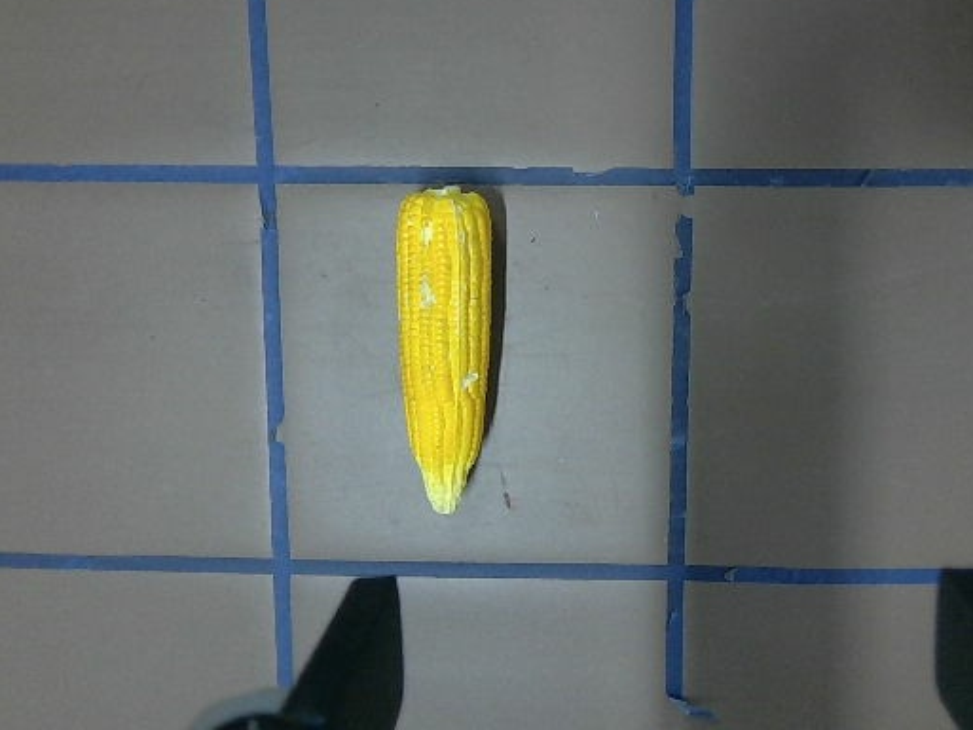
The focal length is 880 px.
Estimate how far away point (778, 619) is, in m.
0.53
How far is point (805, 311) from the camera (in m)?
0.51
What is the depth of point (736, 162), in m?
0.49
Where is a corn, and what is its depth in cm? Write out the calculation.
Position in the image: (442, 251)
Opposite edges: (443, 188), (443, 512)
Span in the image = 512 - 188 = 324 px
Actual span: about 18.3 cm
Depth = focal length * actual span / span in the image = 880 * 18.3 / 324 = 49.7 cm
